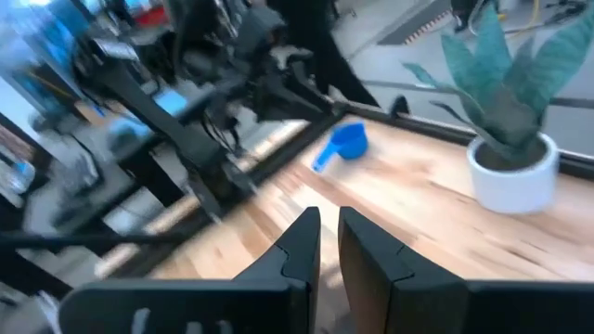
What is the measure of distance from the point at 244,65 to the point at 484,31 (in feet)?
0.922

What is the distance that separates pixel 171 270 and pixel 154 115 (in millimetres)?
316

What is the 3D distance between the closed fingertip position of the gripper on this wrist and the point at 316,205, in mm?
476

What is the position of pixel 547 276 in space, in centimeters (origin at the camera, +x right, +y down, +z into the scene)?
(27.3, 11.8, 33.2)

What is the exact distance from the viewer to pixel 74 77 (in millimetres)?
554

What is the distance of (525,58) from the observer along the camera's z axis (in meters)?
0.333

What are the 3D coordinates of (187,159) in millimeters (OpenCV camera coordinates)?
(-232, -22, 612)

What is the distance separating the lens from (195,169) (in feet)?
2.088

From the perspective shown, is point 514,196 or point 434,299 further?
point 514,196

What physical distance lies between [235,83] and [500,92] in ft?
0.863

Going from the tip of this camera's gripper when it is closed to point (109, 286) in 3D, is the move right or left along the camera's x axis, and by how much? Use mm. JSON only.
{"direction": "left", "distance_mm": 33}

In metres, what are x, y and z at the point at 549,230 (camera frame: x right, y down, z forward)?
(0.304, 0.074, 0.366)

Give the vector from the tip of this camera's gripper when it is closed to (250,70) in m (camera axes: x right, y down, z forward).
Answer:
(-0.073, -0.138, 0.254)

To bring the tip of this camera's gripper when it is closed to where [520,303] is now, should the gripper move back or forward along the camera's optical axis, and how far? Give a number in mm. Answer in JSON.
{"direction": "back", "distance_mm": 75}

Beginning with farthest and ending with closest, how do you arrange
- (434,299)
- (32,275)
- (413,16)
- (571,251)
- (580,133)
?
(413,16) → (580,133) → (32,275) → (571,251) → (434,299)

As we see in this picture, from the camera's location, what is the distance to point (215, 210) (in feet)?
2.203

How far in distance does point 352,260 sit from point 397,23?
4.803m

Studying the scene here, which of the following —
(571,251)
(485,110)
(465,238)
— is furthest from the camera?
(465,238)

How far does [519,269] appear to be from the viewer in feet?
1.142

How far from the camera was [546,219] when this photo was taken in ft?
1.238

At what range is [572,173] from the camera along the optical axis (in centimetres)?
40.4

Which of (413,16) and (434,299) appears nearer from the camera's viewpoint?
(434,299)

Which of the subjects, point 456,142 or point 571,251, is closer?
point 571,251

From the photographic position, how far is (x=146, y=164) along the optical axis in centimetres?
95.7

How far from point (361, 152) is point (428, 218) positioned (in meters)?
0.222

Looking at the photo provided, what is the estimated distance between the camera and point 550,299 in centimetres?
3.4

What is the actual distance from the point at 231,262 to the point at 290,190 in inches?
7.46
